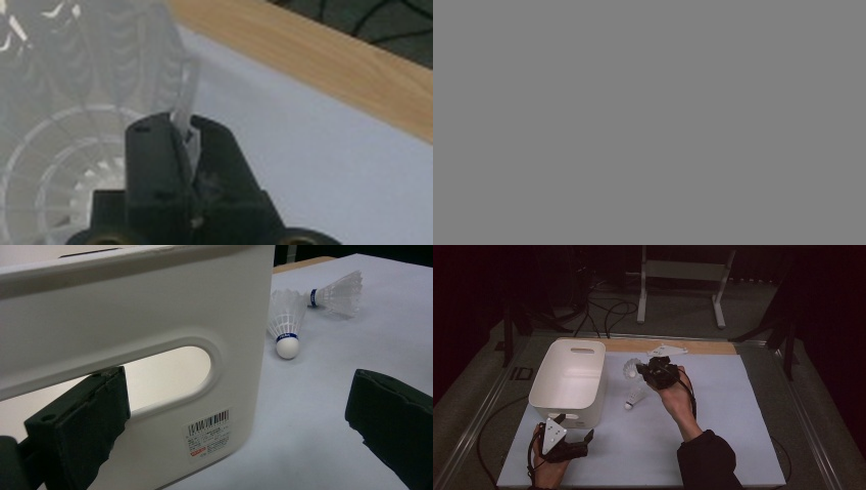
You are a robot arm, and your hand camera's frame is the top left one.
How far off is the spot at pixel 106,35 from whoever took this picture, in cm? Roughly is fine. Estimated at 16 centimetres.
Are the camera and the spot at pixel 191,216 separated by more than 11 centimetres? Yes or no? no
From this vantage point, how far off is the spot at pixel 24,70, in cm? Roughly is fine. 16 centimetres from the camera.
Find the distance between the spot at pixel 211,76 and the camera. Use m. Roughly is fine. The spot at pixel 211,76 sits about 0.42 metres away.
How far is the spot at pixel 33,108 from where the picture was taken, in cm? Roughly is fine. The camera is 16 centimetres from the spot at pixel 33,108.
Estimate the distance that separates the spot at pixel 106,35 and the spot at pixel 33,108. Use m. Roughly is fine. I get 0.03 metres.
